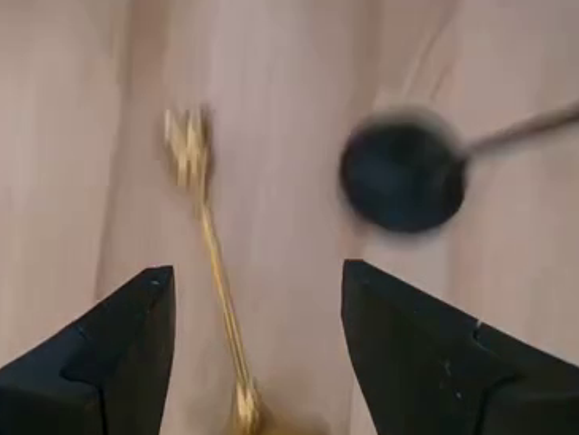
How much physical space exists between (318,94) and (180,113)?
7.7cm

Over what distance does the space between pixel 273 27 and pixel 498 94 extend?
0.438ft

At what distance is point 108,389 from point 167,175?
218 mm

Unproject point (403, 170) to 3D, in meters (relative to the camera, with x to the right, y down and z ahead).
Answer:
(0.060, -0.026, 0.289)

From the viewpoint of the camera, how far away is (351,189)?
0.926 ft

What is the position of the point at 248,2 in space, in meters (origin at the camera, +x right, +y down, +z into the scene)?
(-0.023, -0.121, 0.284)

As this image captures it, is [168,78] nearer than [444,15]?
Yes

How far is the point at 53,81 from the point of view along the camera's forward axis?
0.853ft

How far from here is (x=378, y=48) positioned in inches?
11.65

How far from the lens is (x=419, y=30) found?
0.301 m

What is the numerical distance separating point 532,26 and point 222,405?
0.276m

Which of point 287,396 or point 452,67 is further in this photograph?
point 452,67

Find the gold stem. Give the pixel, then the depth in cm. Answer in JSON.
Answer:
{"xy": [219, 280], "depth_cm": 27.0}

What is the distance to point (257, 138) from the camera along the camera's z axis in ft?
0.915

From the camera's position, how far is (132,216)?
0.263m

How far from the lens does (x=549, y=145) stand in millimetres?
311

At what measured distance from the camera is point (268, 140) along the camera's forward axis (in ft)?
0.919

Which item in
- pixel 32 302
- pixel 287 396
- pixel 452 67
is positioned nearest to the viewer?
pixel 32 302
